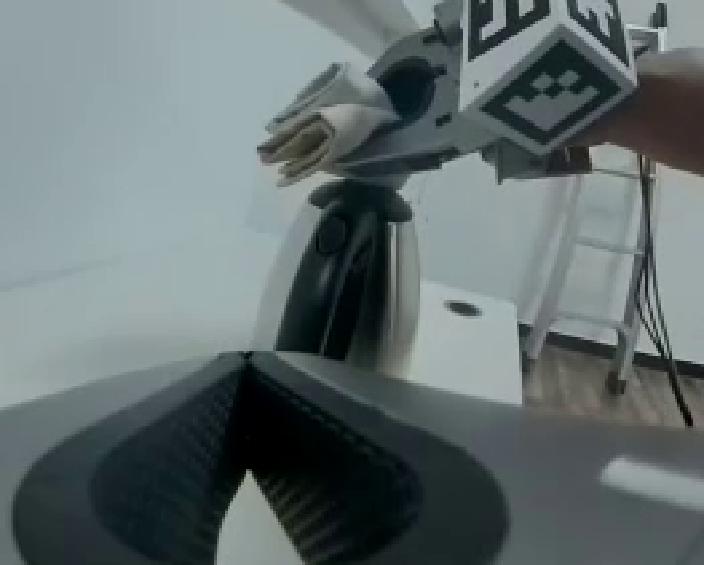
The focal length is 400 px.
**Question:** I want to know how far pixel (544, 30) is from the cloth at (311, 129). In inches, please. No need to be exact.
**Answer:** about 6 inches

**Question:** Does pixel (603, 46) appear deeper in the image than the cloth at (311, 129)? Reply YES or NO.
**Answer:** NO

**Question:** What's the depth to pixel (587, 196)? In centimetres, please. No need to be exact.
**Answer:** about 207 centimetres

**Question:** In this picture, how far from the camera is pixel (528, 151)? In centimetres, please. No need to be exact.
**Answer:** about 22 centimetres

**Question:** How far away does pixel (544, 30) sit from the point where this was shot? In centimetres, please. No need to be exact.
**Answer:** about 14 centimetres

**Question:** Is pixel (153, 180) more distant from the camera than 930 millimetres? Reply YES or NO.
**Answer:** NO

